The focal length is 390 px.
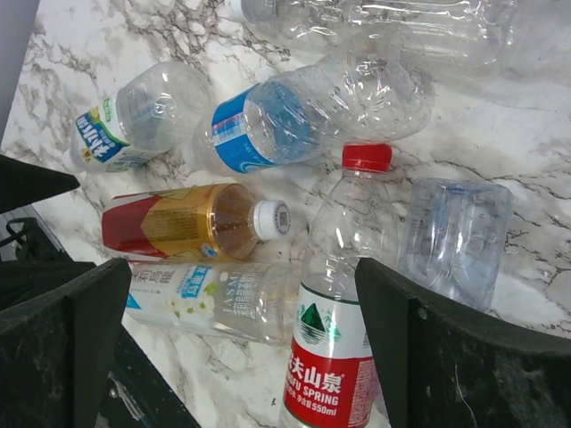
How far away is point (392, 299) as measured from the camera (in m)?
0.113

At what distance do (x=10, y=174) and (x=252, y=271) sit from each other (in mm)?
194

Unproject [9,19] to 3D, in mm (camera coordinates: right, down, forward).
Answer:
(-409, -289, 541)

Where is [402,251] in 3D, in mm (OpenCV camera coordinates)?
(80, 26, 273)

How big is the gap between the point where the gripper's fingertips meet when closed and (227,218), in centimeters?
15.9

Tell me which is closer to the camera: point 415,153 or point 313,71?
point 313,71

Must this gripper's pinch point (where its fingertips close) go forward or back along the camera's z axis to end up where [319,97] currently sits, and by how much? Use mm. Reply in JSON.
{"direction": "forward", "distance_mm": 72}

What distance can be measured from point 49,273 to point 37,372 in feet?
0.560

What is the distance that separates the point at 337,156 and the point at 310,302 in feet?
0.393

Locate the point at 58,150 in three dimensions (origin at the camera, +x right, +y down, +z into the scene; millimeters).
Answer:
(-313, -88, 510)

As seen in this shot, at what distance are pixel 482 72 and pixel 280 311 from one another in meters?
0.210

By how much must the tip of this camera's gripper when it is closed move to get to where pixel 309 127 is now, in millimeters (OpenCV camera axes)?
(32, -72, 88)

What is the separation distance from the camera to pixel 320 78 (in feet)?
0.711

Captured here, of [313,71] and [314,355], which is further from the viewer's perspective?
[314,355]

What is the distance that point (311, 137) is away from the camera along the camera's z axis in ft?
0.800

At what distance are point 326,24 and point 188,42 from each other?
0.497 ft

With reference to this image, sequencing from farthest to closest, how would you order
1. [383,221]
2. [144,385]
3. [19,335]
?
1. [144,385]
2. [383,221]
3. [19,335]

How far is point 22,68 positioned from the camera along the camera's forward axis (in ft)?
1.816

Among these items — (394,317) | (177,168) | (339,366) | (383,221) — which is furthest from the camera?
(177,168)

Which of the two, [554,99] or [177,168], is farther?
[177,168]

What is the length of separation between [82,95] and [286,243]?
13.71 inches

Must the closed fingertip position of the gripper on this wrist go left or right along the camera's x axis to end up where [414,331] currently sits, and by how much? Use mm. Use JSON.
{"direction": "right", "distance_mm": 49}

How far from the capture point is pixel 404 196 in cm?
28.6

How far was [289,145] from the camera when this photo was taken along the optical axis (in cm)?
25.4

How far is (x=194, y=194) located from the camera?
31.2 cm

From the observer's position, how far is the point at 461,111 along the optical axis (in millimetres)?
266

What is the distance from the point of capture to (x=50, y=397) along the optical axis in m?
0.088
